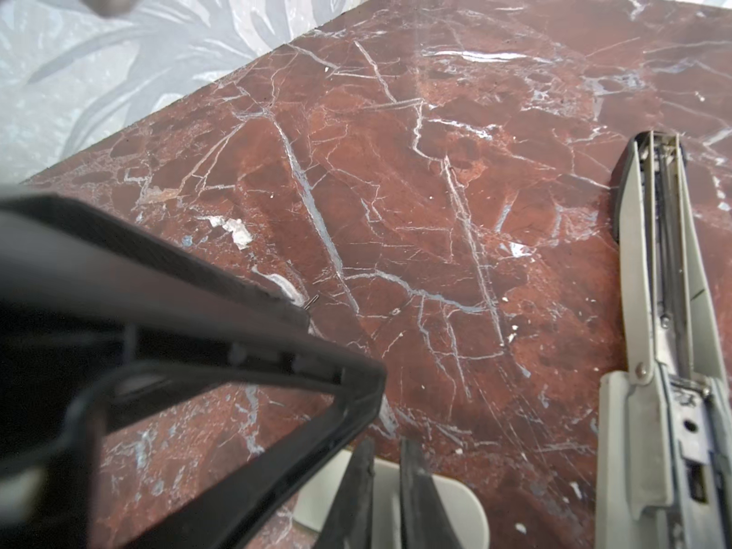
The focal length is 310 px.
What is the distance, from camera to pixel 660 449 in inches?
3.69

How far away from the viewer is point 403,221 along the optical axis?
202mm

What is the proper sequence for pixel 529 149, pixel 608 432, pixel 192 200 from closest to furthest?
pixel 608 432, pixel 529 149, pixel 192 200

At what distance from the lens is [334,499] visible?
0.226 feet

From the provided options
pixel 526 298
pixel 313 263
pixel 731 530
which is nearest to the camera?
pixel 731 530

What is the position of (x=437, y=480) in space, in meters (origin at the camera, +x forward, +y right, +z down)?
(0.088, 0.021, 0.056)

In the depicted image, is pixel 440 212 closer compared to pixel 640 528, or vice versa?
pixel 640 528

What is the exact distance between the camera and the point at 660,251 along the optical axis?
0.132 m

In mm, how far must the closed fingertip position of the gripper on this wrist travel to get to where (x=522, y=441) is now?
71

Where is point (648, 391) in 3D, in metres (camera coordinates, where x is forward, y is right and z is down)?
(0.107, 0.103, 0.040)

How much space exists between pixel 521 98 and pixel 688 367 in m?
0.227

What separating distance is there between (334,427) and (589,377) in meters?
0.124

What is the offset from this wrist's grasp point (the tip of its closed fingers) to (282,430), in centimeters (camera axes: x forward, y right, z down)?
(5.1, -4.2, 1.7)

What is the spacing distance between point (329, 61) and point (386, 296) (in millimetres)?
294

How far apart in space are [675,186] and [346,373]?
7.39 inches

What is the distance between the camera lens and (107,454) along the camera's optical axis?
0.504 feet

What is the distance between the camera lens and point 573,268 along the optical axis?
163 millimetres

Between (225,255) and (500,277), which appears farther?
(225,255)

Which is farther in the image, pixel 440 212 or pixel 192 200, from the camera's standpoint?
pixel 192 200

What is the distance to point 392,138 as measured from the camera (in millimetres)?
252

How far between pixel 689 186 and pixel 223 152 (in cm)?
34.2

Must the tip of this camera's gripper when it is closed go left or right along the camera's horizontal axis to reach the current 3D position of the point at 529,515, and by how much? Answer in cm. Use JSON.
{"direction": "right", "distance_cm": 5.8}

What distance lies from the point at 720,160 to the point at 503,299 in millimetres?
175

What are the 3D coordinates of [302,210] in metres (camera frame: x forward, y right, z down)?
(0.223, -0.045, -0.043)

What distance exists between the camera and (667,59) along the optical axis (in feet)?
0.825

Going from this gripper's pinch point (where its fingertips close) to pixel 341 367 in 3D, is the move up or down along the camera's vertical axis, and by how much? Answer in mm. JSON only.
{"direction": "up", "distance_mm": 31}

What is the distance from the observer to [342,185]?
23.0 cm
